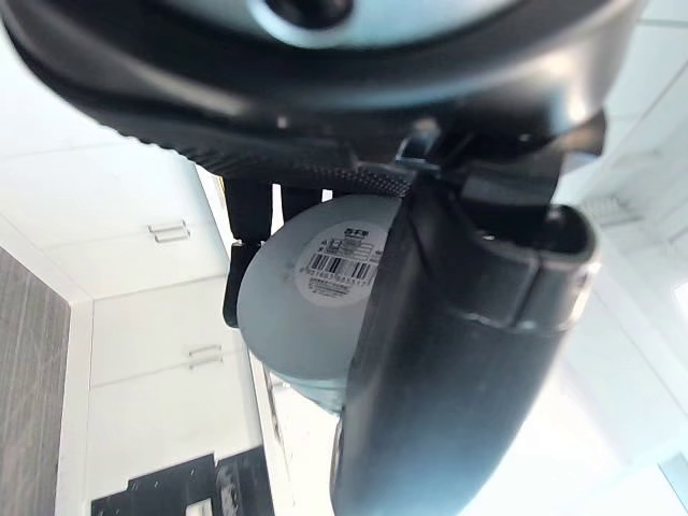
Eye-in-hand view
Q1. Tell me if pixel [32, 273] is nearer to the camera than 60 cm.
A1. Nope

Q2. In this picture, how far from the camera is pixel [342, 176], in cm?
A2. Roughly 9.5 cm

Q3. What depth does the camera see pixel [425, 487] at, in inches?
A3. Roughly 2.6 in

